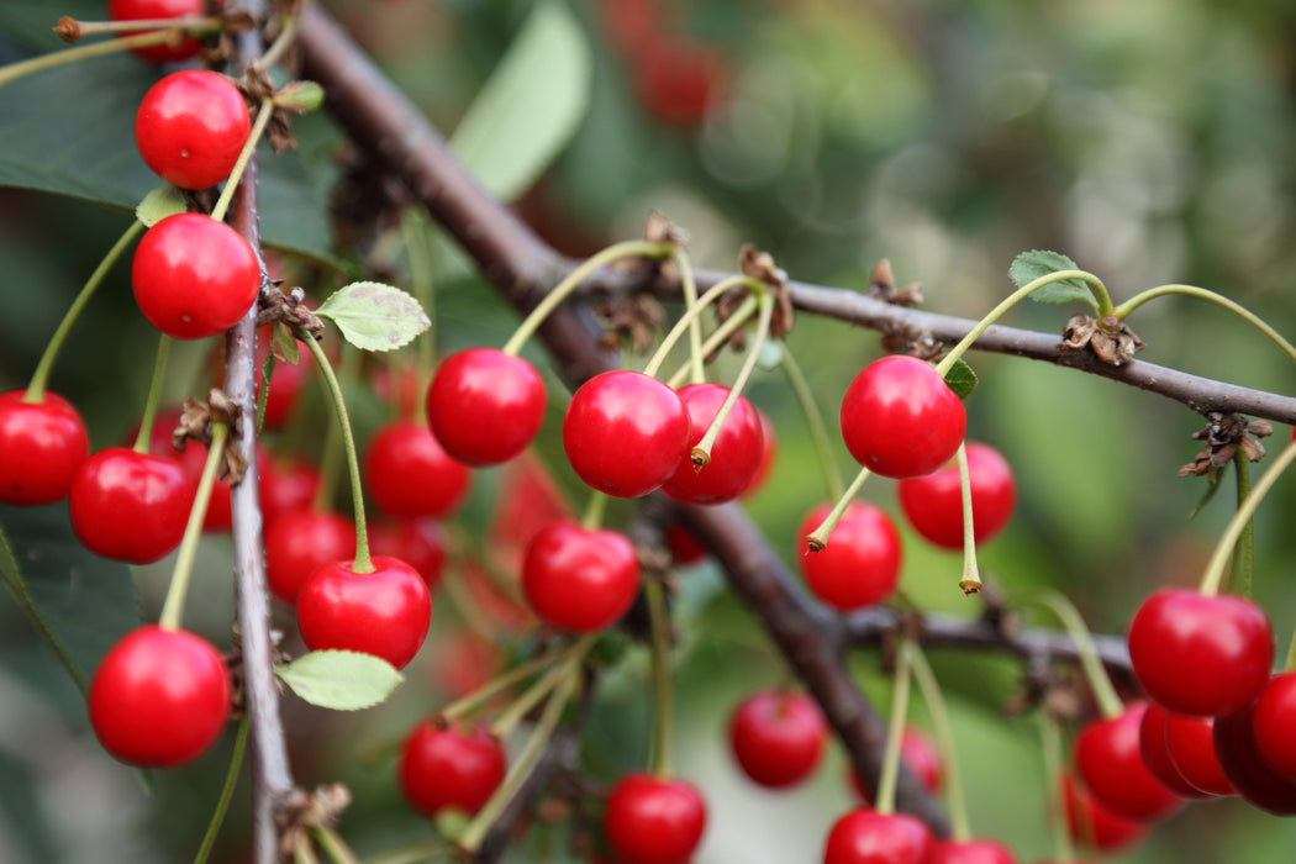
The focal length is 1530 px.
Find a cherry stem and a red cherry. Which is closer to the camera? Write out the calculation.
Cherry stem: at (348, 448), depth ~ 20.6 cm
Red cherry: at (159, 697), depth ~ 17.5 cm
Depths: 17.5 < 20.6
Closer to the camera: red cherry
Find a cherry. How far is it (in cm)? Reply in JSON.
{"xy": [1200, 652], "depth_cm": 19.1}
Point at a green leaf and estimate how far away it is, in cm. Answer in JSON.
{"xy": [341, 679], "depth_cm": 19.3}
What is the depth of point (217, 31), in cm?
23.9
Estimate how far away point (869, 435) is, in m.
0.197
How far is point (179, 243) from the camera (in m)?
0.192
